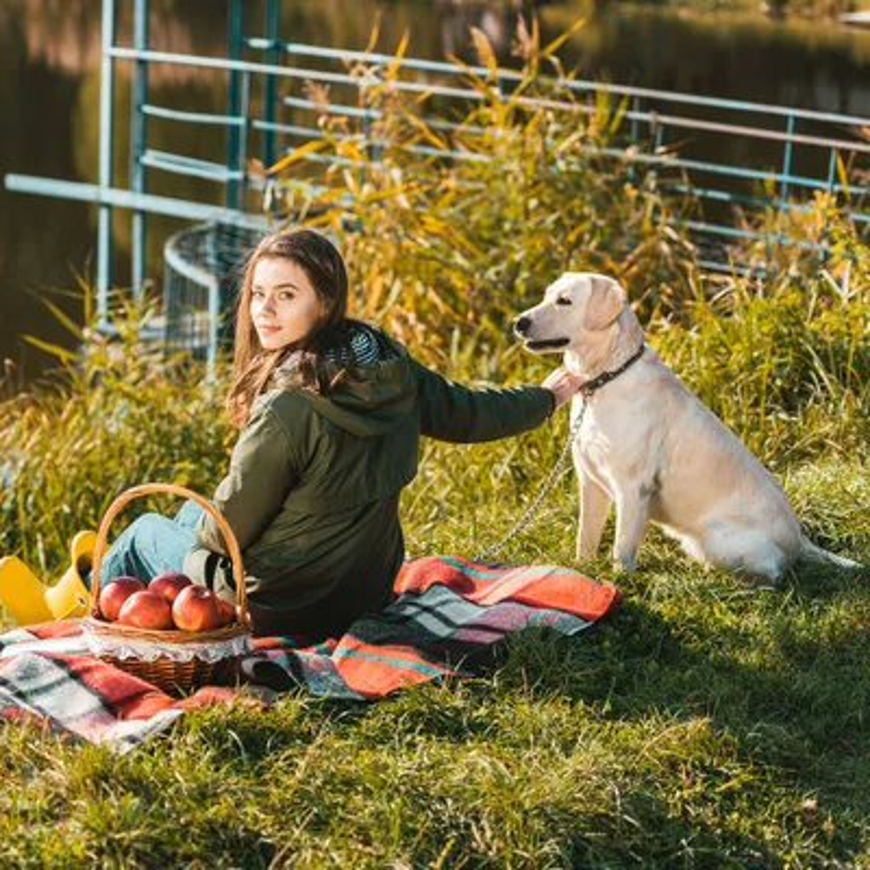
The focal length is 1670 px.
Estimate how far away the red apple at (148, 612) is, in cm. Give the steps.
Endpoints: (116, 619), (172, 619)
True size ≈ 12.0 cm
Size in pixels = 172 - 116 = 56 px
Depth = focal length × true size / size in pixels = 1670 × 12.0 / 56 = 357.9 cm
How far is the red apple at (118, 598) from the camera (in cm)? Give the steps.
Endpoints: (137, 579), (101, 618)
True size ≈ 11.8 cm
Size in pixels = √((137 - 101)² + (618 - 579)²) = 53 px
Depth = focal length × true size / size in pixels = 1670 × 11.8 / 53 = 371.8 cm
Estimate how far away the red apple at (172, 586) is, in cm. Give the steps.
Endpoints: (159, 597), (184, 574)
True size ≈ 7.3 cm
Size in pixels = √((184 - 159)² + (597 - 574)²) = 34 px
Depth = focal length × true size / size in pixels = 1670 × 7.3 / 34 = 358.6 cm
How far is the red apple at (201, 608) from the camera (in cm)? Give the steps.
Endpoints: (171, 609), (230, 609)
True size ≈ 12.5 cm
Size in pixels = 230 - 171 = 59 px
Depth = focal length × true size / size in pixels = 1670 × 12.5 / 59 = 353.8 cm
